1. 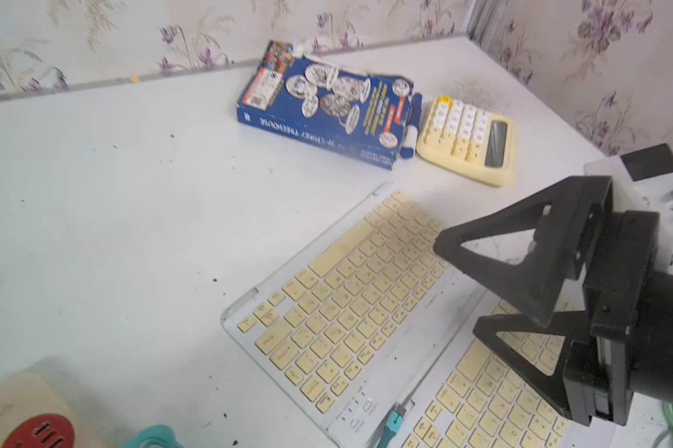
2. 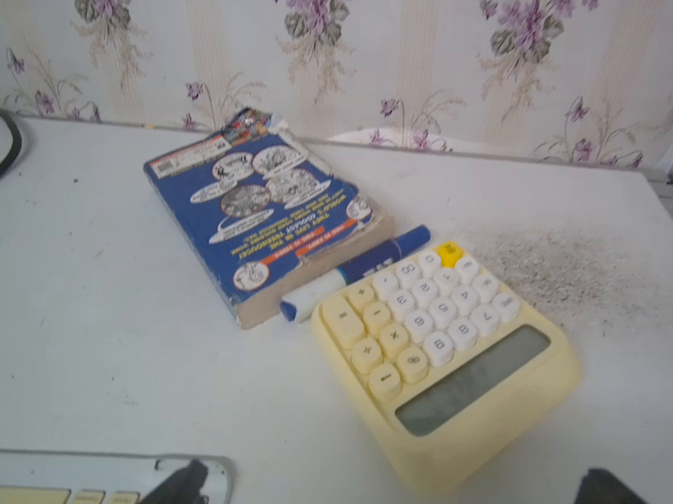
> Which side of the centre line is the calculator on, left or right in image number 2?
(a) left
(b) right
(b)
